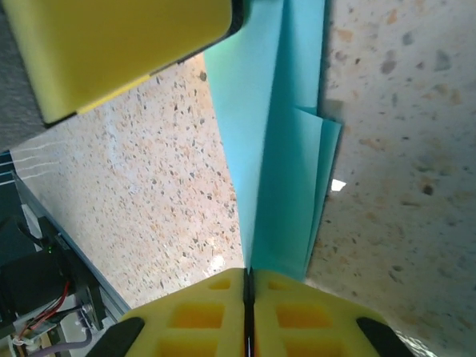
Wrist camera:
Question: to point at the paper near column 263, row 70 how must the gripper move in left right and up down
(in centimeters) Just the number. Count right and up as positive.
Answer: [0.4, 5.8]

Question: Would the gripper still be short of the paper after advancing 3cm in the direction it points?
Answer: no

